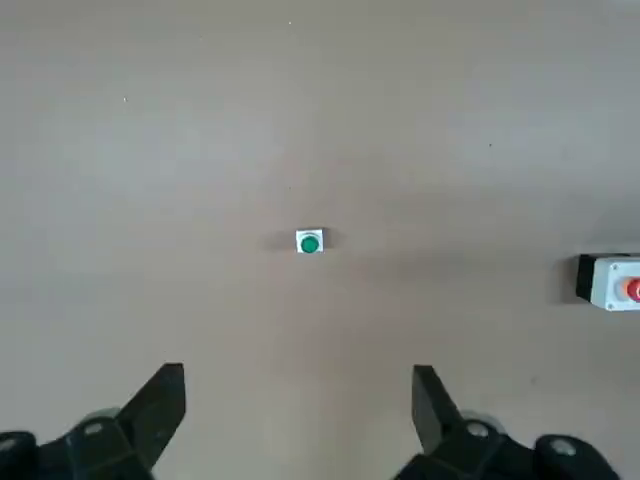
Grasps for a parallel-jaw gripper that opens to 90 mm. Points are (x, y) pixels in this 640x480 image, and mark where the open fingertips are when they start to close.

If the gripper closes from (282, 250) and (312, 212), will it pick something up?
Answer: No

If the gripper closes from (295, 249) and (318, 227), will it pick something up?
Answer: Yes

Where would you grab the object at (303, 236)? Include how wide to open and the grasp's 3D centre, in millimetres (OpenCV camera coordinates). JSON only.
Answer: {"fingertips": [[308, 256], [310, 223]], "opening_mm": 46, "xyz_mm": [-17, -8, 551]}

